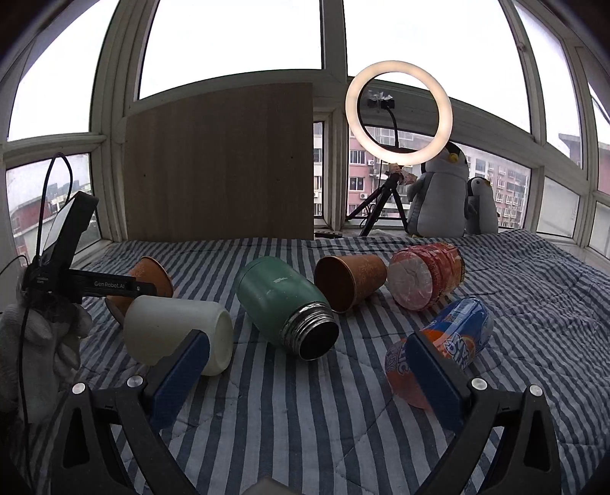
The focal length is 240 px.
Between the quilt near (305, 419) and the red-wrapped container near (427, 276), the one closer to the camera is the quilt.
Measured from the camera, the wooden board near (221, 164) is 51.1 centimeters away.
Point (478, 168) sits deeper in the scene than the green flask near (284, 305), by 40.5 centimeters.
Straight-line distance, the wooden board near (221, 164) to the red-wrapped container near (427, 276): 50.5 centimeters.
The offset in depth of point (497, 173) relative to point (490, 355) is 42.4 centimeters.
From the camera's viewpoint, the closer of the orange soda can near (461, 331) and point (429, 118) is the orange soda can near (461, 331).
